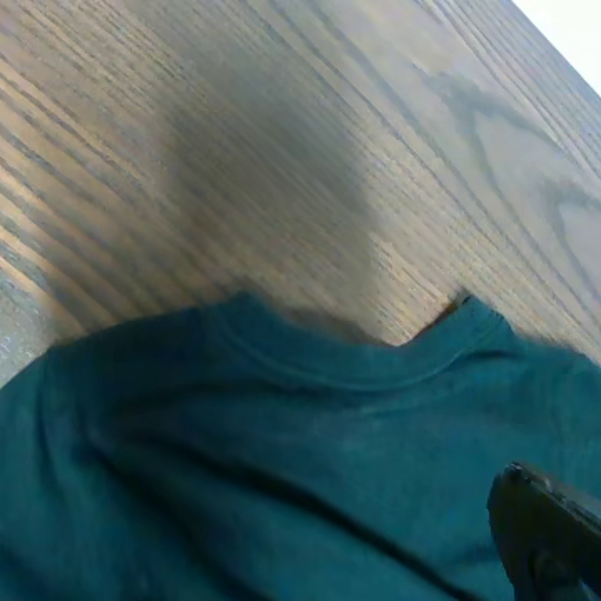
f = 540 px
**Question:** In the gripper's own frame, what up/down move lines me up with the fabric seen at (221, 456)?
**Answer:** down: 9.9 centimeters

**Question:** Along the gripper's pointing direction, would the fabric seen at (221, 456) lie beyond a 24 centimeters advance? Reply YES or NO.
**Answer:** NO

